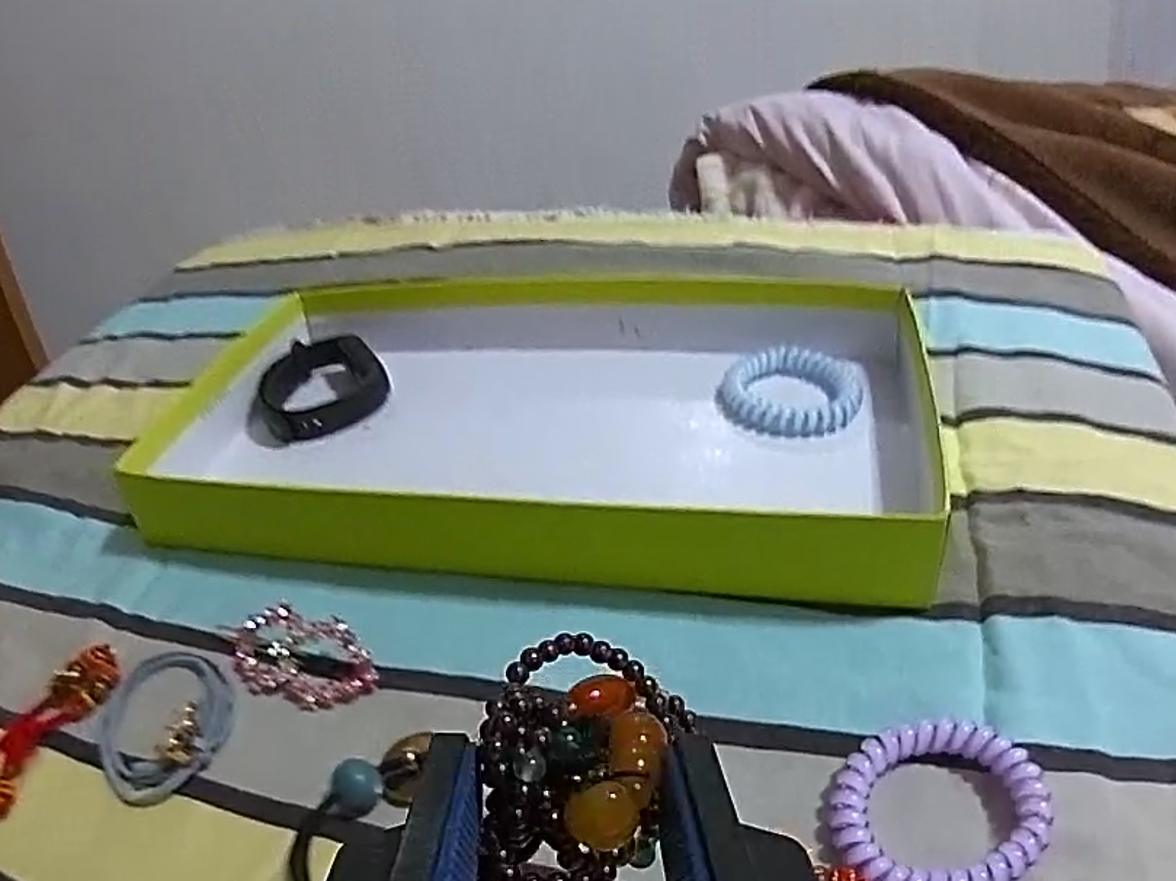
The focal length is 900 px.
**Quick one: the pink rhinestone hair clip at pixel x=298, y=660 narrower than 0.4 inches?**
no

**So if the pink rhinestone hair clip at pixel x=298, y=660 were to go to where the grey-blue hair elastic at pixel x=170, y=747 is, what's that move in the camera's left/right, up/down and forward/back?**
left by 1.3 inches, down by 0.9 inches, back by 0.9 inches

